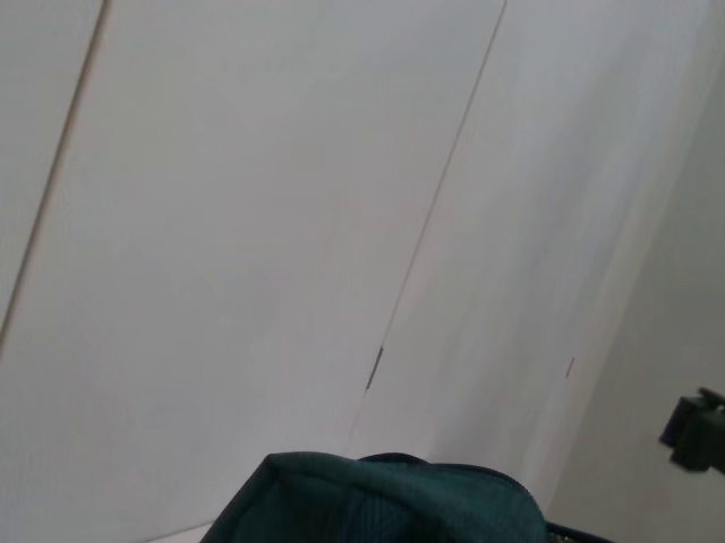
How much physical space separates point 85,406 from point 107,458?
0.142 feet

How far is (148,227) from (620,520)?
1325mm

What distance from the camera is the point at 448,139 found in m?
0.58

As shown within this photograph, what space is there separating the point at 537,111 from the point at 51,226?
536 millimetres

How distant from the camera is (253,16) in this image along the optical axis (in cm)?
36.9

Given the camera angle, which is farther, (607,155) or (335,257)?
(607,155)

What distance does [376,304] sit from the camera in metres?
0.58

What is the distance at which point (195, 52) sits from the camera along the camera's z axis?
0.35 metres

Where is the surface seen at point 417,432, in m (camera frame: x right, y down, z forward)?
(0.067, 0.171, 0.746)

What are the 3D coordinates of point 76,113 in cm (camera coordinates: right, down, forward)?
(-12.2, -7.1, 30.5)

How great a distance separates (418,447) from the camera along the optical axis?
0.76 meters

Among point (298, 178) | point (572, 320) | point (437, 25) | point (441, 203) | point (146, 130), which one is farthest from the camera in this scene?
point (572, 320)

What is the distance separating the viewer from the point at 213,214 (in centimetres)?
39.3

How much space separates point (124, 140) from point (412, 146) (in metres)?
0.27

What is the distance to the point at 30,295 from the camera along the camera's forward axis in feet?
1.04

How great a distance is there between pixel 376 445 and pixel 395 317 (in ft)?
0.47

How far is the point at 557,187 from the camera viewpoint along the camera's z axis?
2.757 feet

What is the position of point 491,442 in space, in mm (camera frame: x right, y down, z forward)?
(190, 236, 969)

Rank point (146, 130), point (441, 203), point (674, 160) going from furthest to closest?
1. point (674, 160)
2. point (441, 203)
3. point (146, 130)

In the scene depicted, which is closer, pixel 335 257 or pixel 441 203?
pixel 335 257

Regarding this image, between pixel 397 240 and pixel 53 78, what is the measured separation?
0.33 metres

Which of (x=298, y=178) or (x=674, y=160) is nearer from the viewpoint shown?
(x=298, y=178)

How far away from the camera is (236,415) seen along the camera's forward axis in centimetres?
47.7
